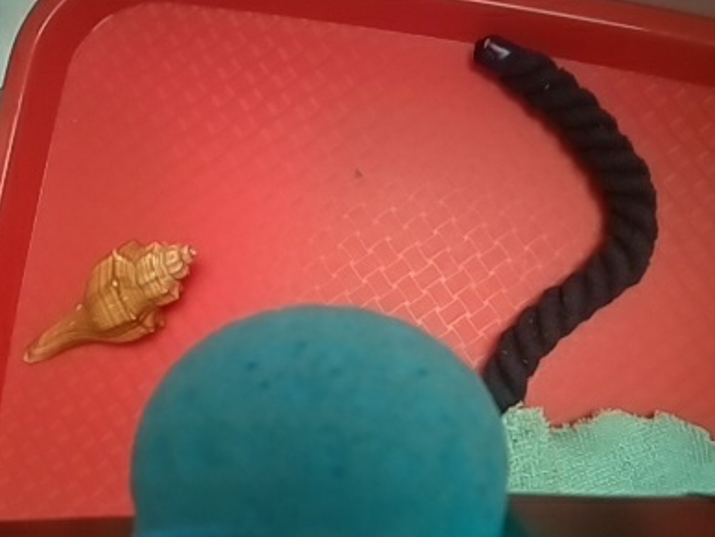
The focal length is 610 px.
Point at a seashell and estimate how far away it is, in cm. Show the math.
Pixel: (115, 299)
Edges: (85, 285), (146, 336)
Apparent size = sqrt((146 - 85)**2 + (336 - 285)**2) = 80 px
Real size ~ 2.9 cm
Distance from the camera = focal length * real size / apparent size = 610 * 2.9 / 80 = 22.1 cm
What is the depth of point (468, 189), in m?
0.238
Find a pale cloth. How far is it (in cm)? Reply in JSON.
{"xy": [623, 451], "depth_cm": 22.4}
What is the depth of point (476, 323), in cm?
23.5
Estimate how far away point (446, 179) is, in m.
0.238
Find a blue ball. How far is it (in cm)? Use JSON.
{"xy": [319, 512], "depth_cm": 6.3}
